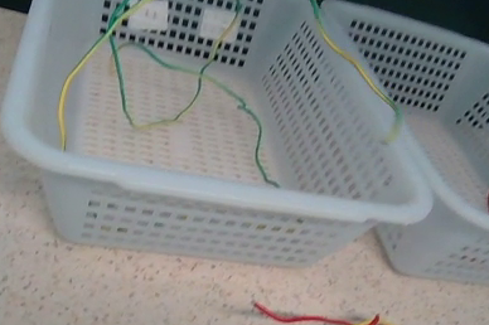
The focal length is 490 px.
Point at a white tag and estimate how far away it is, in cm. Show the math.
Position in the image: (150, 17)
Edges: (131, 15), (168, 15)
Apparent size = 168 - 131 = 37 px
Actual size ~ 3.8 cm
Depth = focal length * actual size / apparent size = 490 * 3.8 / 37 = 50.3 cm
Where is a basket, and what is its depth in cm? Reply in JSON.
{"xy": [468, 98], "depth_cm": 61.3}
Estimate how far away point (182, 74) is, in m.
0.528
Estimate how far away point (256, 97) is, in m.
0.535
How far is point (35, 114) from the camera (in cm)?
27.0
